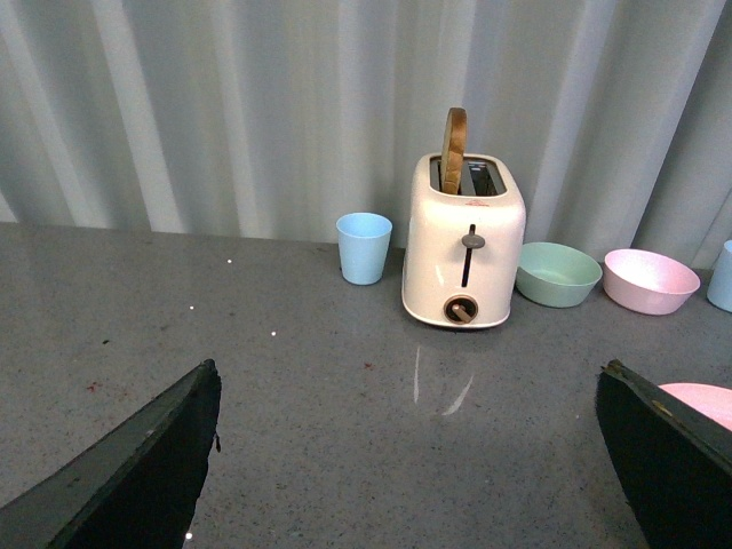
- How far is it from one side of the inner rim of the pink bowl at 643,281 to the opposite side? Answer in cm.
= 11.9
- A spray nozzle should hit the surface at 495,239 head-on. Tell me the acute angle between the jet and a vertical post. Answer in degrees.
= 82
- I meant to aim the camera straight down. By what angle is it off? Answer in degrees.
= 59
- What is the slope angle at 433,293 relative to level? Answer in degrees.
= 90
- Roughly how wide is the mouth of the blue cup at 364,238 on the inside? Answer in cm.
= 7.3
